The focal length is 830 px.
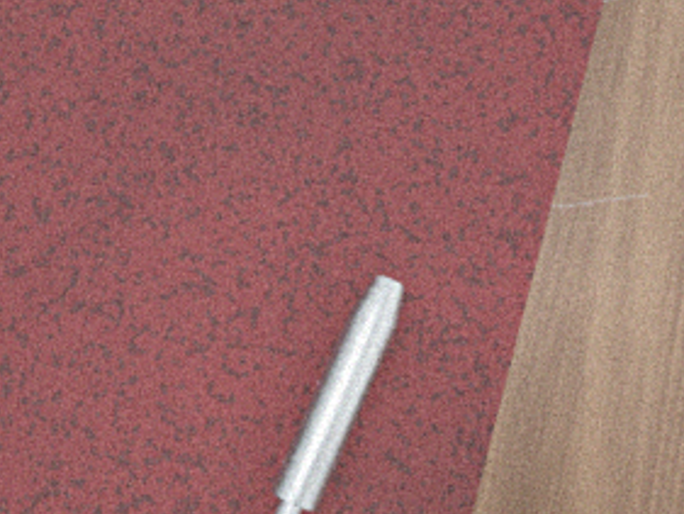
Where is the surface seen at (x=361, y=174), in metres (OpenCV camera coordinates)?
(0.004, -0.015, 0.156)

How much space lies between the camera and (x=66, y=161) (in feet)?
0.52

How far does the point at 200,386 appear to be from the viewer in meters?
0.15

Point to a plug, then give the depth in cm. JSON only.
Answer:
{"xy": [329, 420], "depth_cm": 14.0}

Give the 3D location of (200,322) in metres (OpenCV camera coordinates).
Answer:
(-0.026, 0.012, 0.152)

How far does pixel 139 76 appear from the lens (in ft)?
0.52

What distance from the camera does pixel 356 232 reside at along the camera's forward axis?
0.15 metres

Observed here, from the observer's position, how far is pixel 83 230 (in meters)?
0.15

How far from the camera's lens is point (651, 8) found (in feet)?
0.53

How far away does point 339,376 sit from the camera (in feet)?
0.46

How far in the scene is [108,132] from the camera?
0.16m

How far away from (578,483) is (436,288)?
43 mm
